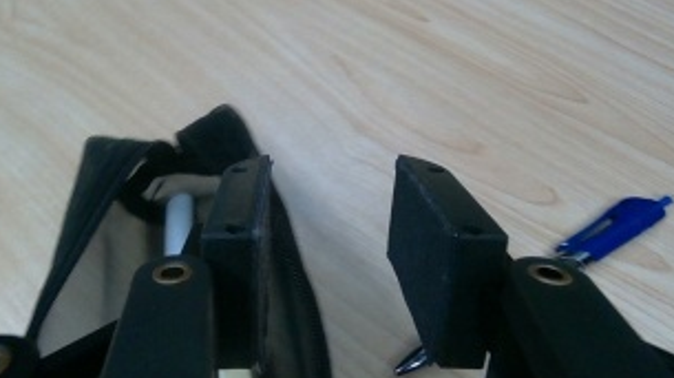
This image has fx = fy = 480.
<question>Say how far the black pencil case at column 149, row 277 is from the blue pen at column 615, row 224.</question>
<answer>8.5 inches</answer>
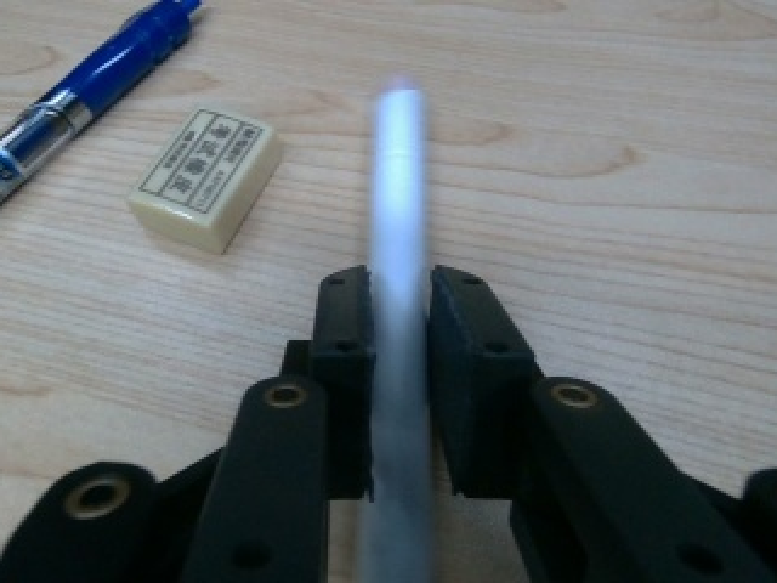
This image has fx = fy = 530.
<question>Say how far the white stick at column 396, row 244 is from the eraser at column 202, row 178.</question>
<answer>1.9 inches</answer>
